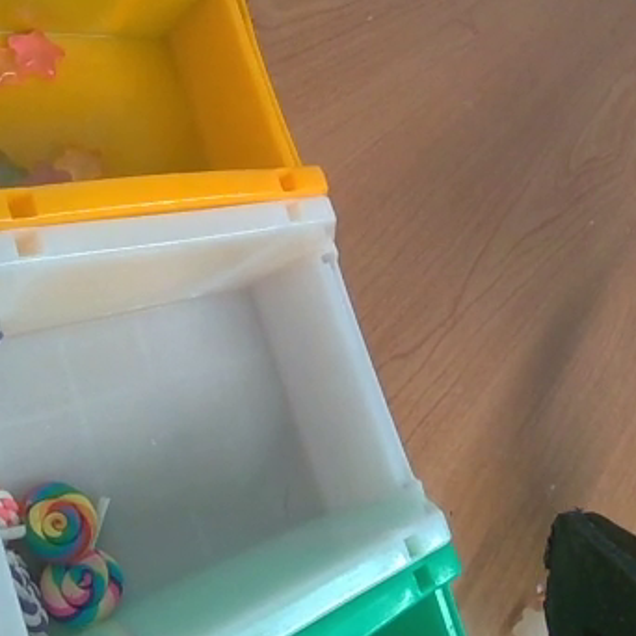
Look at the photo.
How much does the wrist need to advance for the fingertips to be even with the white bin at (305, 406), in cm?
Approximately 18.8 centimetres
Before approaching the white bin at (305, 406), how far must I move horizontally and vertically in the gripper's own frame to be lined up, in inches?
0.7 inches to the right, then 3.9 inches down
